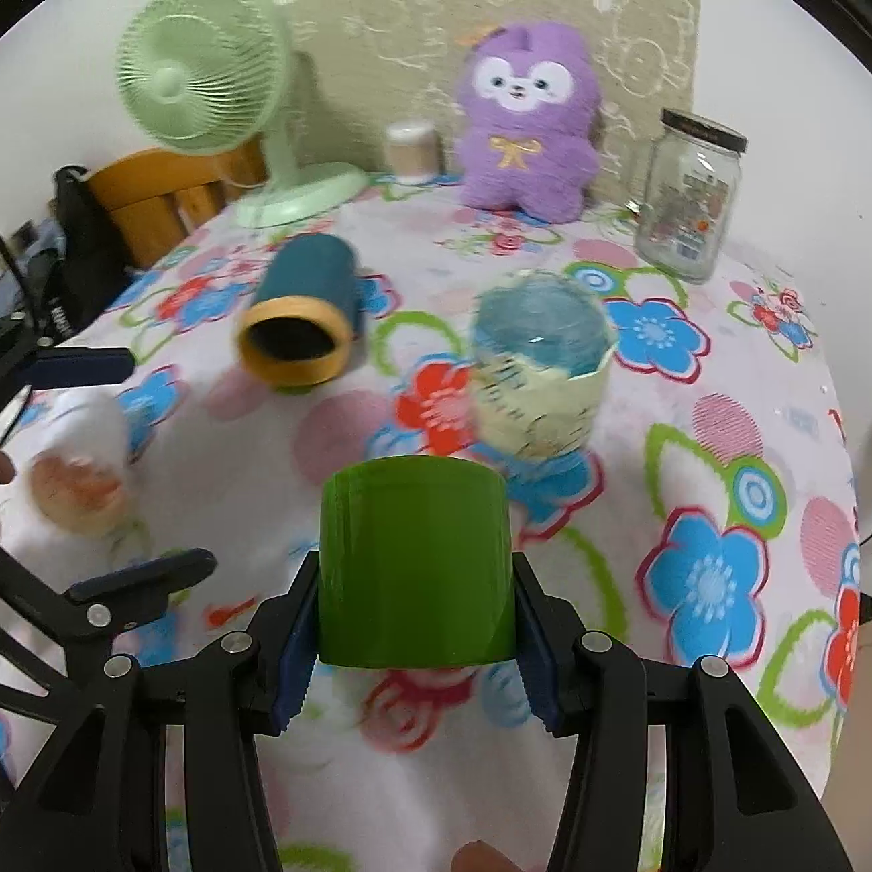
Measured in 3D, the distance from the green cup @ (416, 588) to the purple plush toy @ (535, 119) is 0.377 m.
Side to side, the width of the green cup is about 0.046 m.
The green cup lies at roughly 0.085 m from the camera.
The purple plush toy lies at roughly 0.255 m from the camera.
